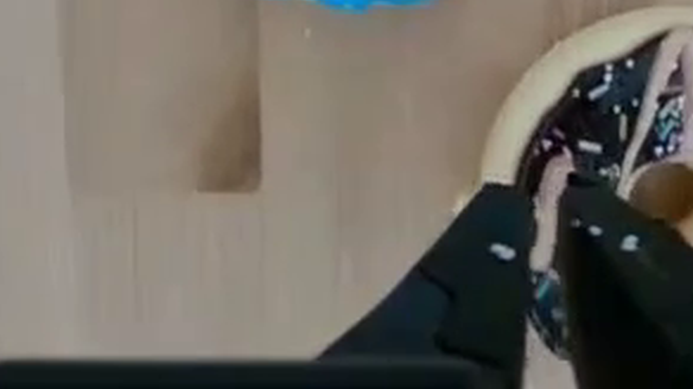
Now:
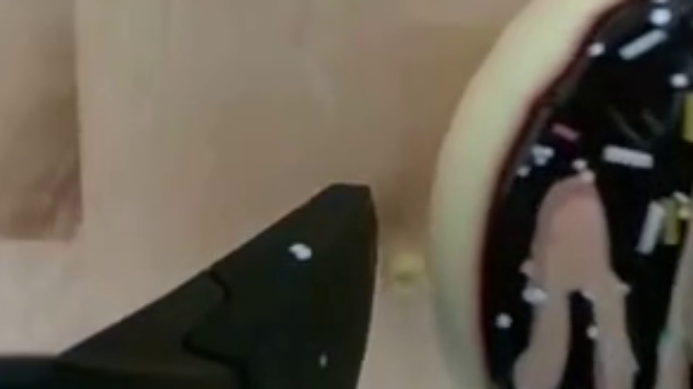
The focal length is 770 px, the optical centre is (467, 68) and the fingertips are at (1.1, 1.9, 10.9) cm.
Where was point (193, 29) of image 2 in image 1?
[332, 69]
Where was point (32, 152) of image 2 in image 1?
[228, 140]
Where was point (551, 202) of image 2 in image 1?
[549, 168]
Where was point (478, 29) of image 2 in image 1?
[502, 66]
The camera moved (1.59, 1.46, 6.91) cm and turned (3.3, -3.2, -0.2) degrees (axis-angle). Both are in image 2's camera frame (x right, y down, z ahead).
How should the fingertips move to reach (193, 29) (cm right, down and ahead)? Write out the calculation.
In image 1: (332, 69)
Lens distortion: small
Corrected for the turn = (332, 69) rotated by (-3.3, 3.2, 0.2) degrees = (376, 113)
Parallax in x = 376 - 193 = 183 px
Pixels from centre = 376 - 467 = -91 px
Depth = (focal length * move right - pixels from centre * move ahead) / parallax = (770 * 1.59 - (-91) * 6.91) / 183 = (1224.3 - (-628.81)) / 183 = 1853.11 / 183 = 10.1 cm
Right of the camera = (x - centre x) * depth / focal length = (193 - 467) * 10.1 / 770 = -3.6 cm
Down from the camera = (y - centre y) * depth / focal length = (29 - 68) * 10.1 / 770 = -0.5 cm
Offset = (right, down, depth) - fingertips = (-3.6, -0.5, 10.1) - (1.1, 1.9, 10.9) = (-4.7, -2.4, -0.8) cm
Between the fingers? no
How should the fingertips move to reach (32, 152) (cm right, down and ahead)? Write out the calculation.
In image 1: (228, 140)
Lens distortion: small
Corrected for the turn = (228, 140) rotated by (-3.3, 3.2, 0.2) degrees = (273, 183)
Parallax in x = 273 - 32 = 241 px
Pixels from centre = 273 - 467 = -194 px
Depth = (focal length * move right - pixels from centre * move ahead) / parallax = (770 * 1.59 - (-194) * 6.91) / 241 = (1224.3 - (-1340.54)) / 241 = 2564.84 / 241 = 10.6 cm
Right of the camera = (x - centre x) * depth / focal length = (32 - 467) * 10.6 / 770 = -6.0 cm
Down from the camera = (y - centre y) * depth / focal length = (152 - 68) * 10.6 / 770 = 1.2 cm
Offset = (right, down, depth) - fingertips = (-6.0, 1.2, 10.6) - (1.1, 1.9, 10.9) = (-7.1, -0.7, -0.3) cm
Between the fingers? no
